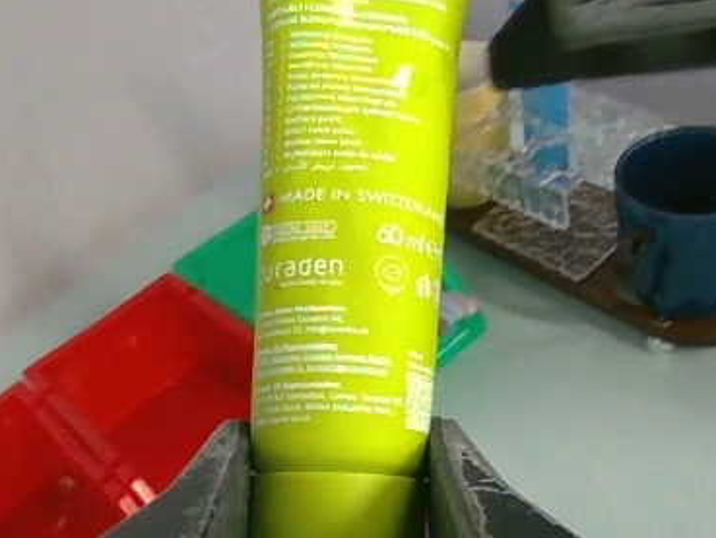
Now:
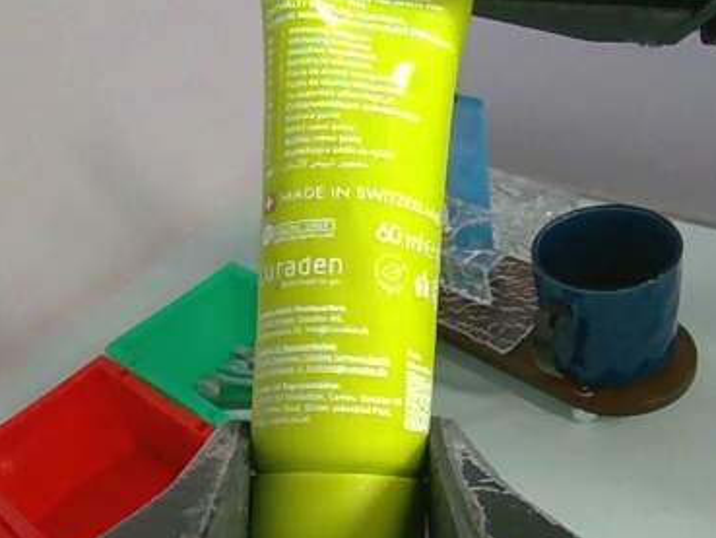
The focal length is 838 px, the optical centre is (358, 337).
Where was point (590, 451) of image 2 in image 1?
[665, 382]
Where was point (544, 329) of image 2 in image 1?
[625, 255]
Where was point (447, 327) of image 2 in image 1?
[518, 253]
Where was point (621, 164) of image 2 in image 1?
[702, 86]
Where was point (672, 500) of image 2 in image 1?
out of view
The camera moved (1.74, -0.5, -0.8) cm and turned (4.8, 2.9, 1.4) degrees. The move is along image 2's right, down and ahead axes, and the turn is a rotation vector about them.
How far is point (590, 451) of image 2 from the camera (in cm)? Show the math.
Match in image 1: (665, 382)
Lens distortion: small
Corrected for the turn = (665, 382) rotated by (-4.8, -2.9, -1.4) degrees = (622, 445)
Shift in x = 622 - 590 = 32 px
Pixels from centre = 622 - 358 = 264 px
Depth = (focal length * move right - pixels from centre * move ahead) / shift = (838 * 1.74 - 264 * (-0.8)) / 32 = (1458.12 - (-211.2)) / 32 = 1669.32 / 32 = 52.2 cm
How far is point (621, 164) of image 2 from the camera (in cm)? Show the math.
Match in image 1: (702, 86)
Lens distortion: small
Corrected for the turn = (702, 86) rotated by (-4.8, -2.9, -1.4) degrees = (642, 157)
Shift in x = 642 - 621 = 21 px
Pixels from centre = 642 - 358 = 284 px
Depth = (focal length * move right - pixels from centre * move ahead) / shift = (838 * 1.74 - 284 * (-0.8)) / 21 = (1458.12 - (-227.2)) / 21 = 1685.32 / 21 = 80.3 cm
